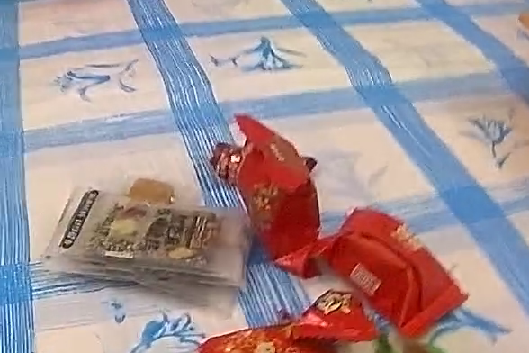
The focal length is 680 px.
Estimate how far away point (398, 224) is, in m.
0.288
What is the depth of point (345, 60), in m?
0.443
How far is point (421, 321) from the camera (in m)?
0.262
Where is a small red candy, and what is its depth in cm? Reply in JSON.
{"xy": [373, 249], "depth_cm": 27.8}
